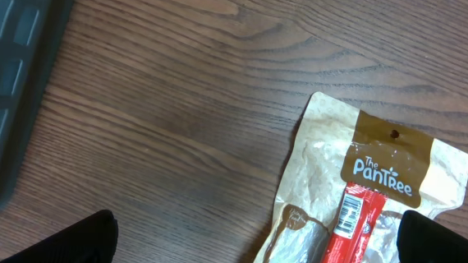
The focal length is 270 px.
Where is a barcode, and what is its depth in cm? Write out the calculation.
Pixel: (352, 203)
Edge pixels: (342, 236), (354, 196)
Size in pixels = sqrt((354 - 342)^2 + (236 - 196)^2) = 42 px
Physical size ≈ 3.2 cm
Distance from the camera = focal length * physical size / size in pixels = 270 * 3.2 / 42 = 20.6 cm
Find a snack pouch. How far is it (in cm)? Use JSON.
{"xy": [360, 149], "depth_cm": 21.9}
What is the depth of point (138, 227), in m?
0.241
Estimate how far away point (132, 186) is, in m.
0.238
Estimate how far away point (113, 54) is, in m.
0.229
